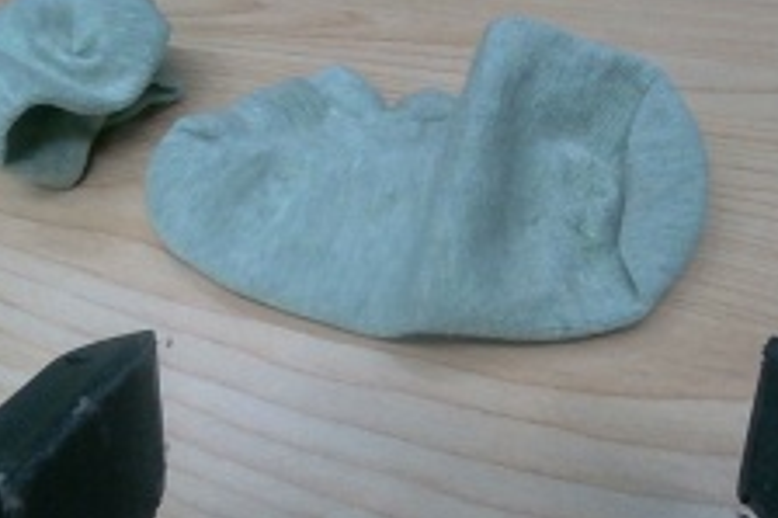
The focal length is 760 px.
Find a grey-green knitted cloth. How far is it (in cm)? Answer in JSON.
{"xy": [487, 213], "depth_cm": 16.3}
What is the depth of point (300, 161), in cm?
19.3
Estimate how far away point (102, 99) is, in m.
0.20
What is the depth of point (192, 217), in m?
0.18
